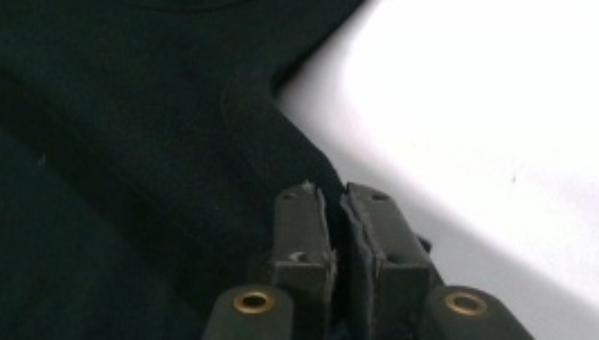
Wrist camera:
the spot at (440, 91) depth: 192 millimetres.
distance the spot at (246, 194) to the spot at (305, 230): 91 millimetres.
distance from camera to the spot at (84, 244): 192 millimetres.
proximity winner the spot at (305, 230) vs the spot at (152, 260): The spot at (305, 230).
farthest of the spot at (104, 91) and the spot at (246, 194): The spot at (104, 91).
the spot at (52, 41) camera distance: 254 millimetres.
